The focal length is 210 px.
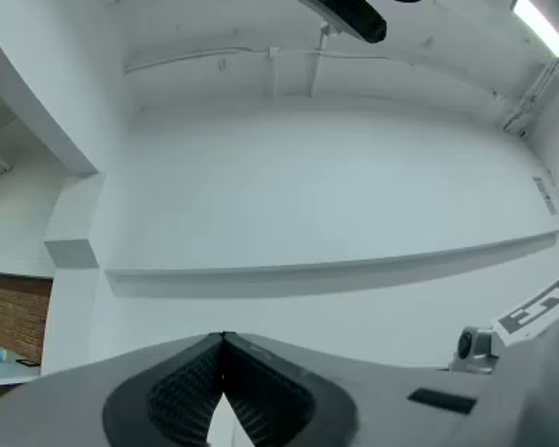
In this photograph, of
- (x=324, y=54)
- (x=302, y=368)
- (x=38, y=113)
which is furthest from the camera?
(x=324, y=54)

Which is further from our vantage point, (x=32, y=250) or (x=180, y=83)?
(x=180, y=83)

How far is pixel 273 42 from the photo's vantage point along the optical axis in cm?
141.3

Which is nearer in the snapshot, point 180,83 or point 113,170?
point 113,170

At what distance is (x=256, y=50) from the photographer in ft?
4.70

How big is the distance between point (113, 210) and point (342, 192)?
4.844ft

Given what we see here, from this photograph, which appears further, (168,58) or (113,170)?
(168,58)

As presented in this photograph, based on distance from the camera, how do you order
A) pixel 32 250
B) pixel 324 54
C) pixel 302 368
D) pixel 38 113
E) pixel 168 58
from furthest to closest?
pixel 324 54 → pixel 168 58 → pixel 32 250 → pixel 38 113 → pixel 302 368

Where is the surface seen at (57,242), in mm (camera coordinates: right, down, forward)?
(-1256, 102, 773)

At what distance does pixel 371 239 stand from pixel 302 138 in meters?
0.86

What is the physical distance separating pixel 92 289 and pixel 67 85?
4.014ft

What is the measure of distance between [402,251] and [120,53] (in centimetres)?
253.6

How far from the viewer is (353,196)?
4.402 ft

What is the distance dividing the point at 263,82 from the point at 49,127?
166.7 centimetres

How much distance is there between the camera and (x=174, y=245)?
105.0 centimetres

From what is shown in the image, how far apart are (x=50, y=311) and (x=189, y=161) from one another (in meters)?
1.37

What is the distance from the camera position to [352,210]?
1291 mm

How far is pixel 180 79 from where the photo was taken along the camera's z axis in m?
1.48

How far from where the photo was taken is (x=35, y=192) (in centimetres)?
110.0

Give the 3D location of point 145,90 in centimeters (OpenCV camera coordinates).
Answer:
(-112.5, -124.5, 145.6)

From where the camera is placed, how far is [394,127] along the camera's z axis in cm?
176.2

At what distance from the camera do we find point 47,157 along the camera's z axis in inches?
51.13

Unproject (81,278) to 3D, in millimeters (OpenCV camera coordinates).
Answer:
(-1123, 326, 838)
